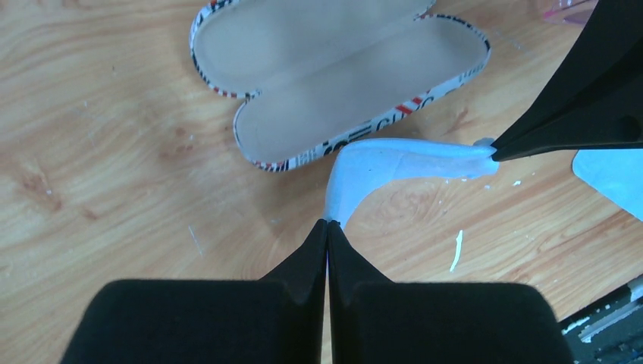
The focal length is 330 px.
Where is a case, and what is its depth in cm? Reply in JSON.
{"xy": [334, 64], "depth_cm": 21.8}
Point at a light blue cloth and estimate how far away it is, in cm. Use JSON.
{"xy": [608, 168], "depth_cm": 27.0}
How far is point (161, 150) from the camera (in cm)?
20.9
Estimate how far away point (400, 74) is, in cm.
20.5
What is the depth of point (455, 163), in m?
0.17
